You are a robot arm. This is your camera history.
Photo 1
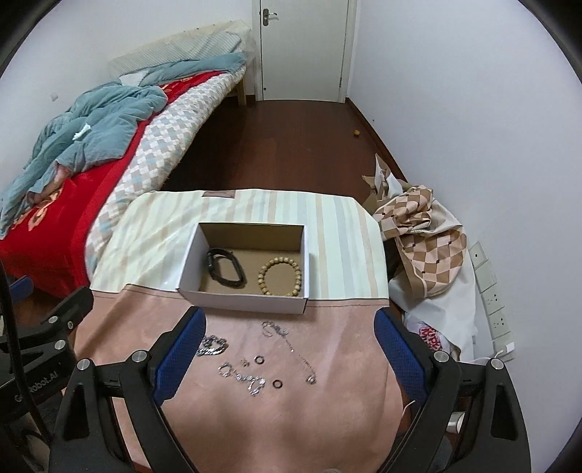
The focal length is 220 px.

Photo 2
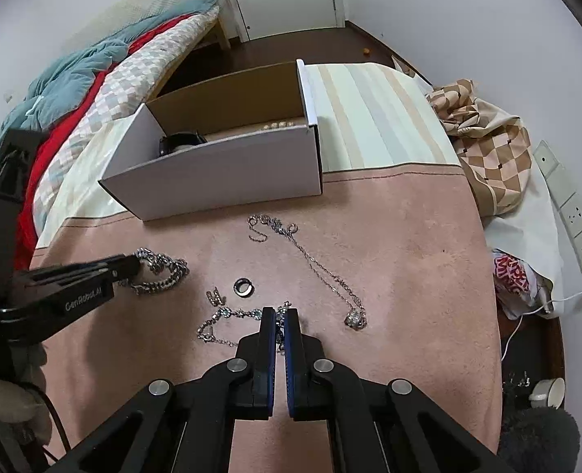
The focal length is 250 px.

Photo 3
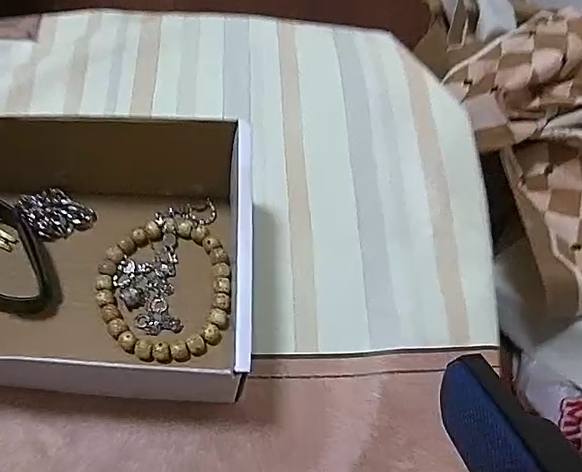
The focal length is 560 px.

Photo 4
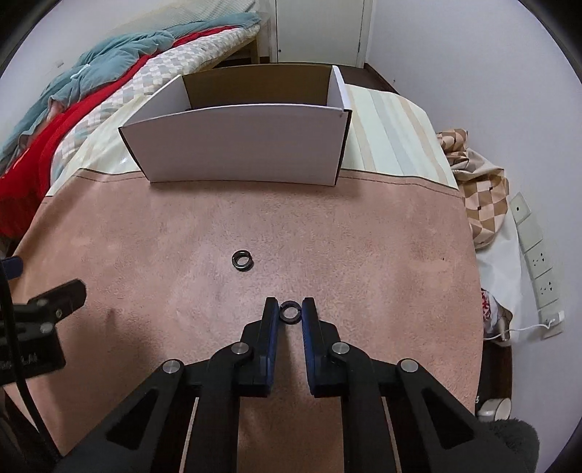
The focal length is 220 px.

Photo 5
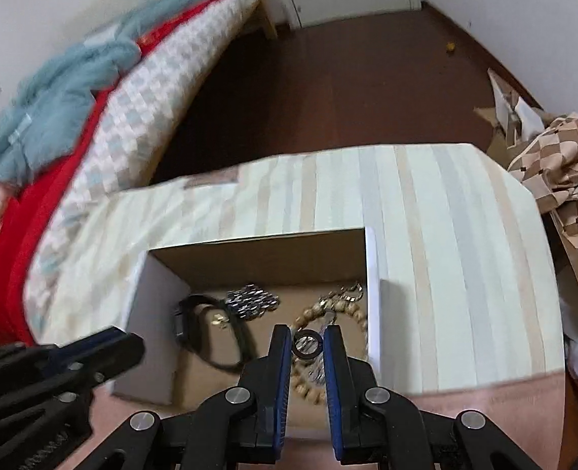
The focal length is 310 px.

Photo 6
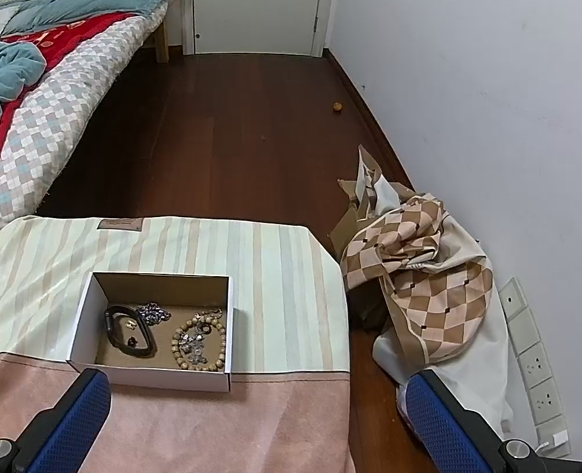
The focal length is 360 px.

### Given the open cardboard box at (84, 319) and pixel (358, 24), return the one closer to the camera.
the open cardboard box at (84, 319)

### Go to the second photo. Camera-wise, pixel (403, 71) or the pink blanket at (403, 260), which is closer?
the pink blanket at (403, 260)

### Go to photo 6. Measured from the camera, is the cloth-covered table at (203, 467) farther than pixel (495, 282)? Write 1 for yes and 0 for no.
0

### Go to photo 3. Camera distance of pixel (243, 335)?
0.211m

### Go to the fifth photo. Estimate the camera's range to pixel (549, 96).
0.681m

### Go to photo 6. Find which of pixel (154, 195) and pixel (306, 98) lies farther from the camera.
pixel (306, 98)

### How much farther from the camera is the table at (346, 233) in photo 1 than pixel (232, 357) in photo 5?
0.186m

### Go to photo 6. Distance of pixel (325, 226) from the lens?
1.233m

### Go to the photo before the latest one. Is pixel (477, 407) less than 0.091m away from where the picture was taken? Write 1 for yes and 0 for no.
0

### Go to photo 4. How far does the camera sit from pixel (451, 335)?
0.118m

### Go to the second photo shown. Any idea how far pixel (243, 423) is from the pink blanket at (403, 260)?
0.160m

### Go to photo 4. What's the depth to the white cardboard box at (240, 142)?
0.147m

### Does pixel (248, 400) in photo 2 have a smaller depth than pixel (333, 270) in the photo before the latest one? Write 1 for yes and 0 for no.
1

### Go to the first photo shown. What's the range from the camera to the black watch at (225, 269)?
0.378m

